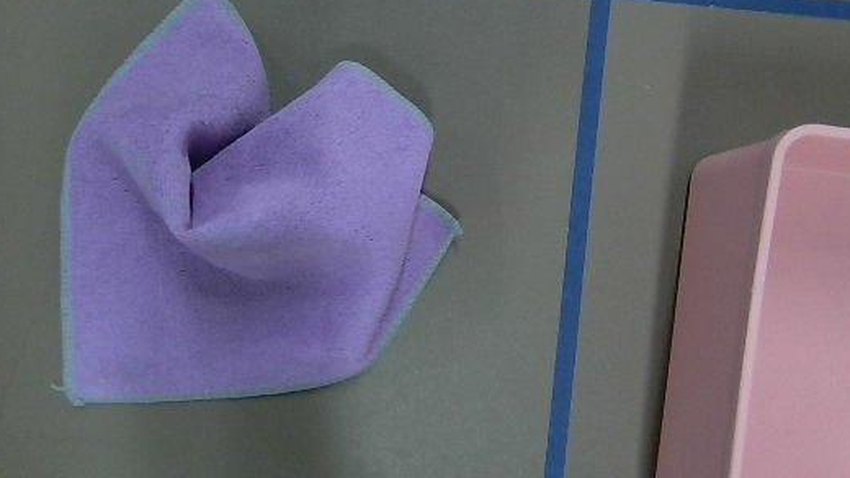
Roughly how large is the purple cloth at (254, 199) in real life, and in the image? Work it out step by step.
Real size ≈ 20.2 cm
Opposite edges: (127, 399), (341, 63)
Size in the image = √((341 - 127)² + (399 - 63)²) = 398 px
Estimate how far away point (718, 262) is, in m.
0.332
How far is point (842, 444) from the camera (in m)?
0.387
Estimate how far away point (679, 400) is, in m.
0.361
